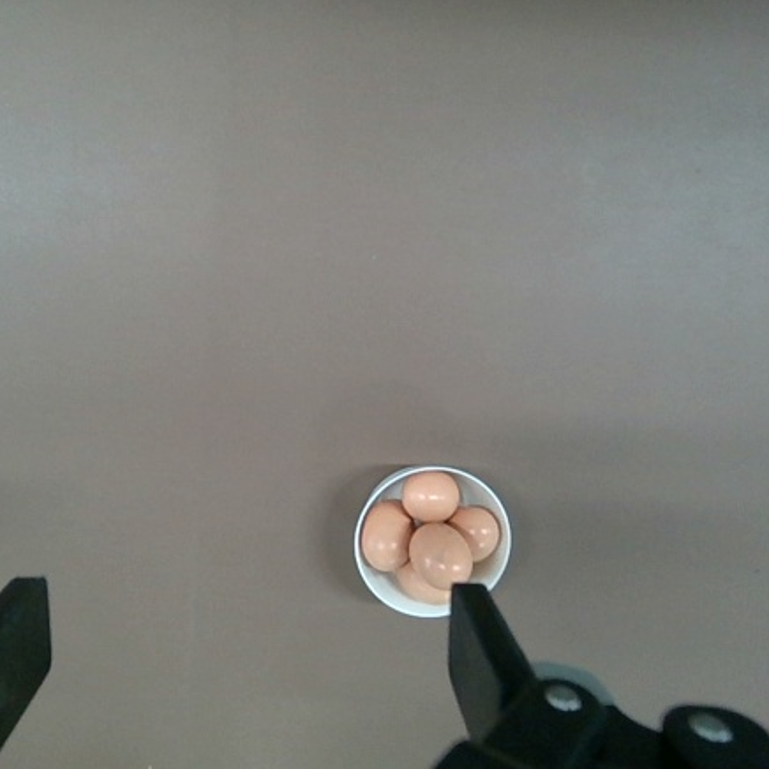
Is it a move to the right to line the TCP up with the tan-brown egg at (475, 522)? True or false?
true
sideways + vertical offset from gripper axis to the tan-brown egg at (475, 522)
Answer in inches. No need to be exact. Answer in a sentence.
The alignment correction needed for the tan-brown egg at (475, 522) in the gripper frame is 6 inches right and 4 inches down.
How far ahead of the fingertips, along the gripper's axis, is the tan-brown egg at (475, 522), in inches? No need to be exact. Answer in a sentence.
The gripper's remaining advance to be level with the tan-brown egg at (475, 522) is 13 inches.
